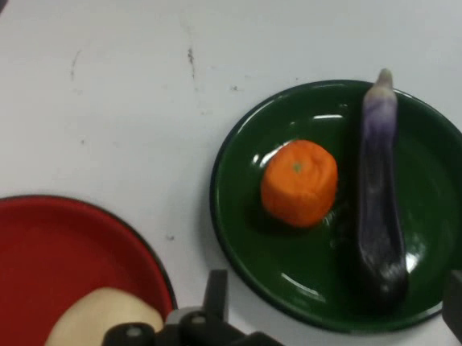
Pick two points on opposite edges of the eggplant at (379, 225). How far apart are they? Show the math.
Physical size ≈ 18.6 cm
Endpoints: (371, 87), (385, 311)
Size in pixels = √((385 − 371)² + (311 − 87)²) = 224 px
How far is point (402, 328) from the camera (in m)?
0.343
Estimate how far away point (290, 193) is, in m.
0.373
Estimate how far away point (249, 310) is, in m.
0.375
